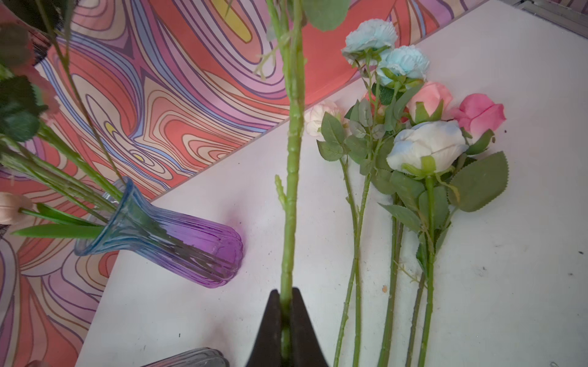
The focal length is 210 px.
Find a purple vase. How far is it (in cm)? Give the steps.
Location: (194, 246)
Endpoints: (110, 218), (242, 250)
Size in pixels = √((242 − 110)² + (250 − 218)²) = 136 px
Real size ≈ 20.5 cm
Distance from the camera = focal length × real size ÷ size in pixels = 210 × 20.5 ÷ 136 = 31.7 cm
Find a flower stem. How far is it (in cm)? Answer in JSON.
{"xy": [421, 283], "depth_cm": 22.7}
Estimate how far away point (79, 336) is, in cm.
60.1
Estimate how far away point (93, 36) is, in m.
0.411
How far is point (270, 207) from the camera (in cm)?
41.0
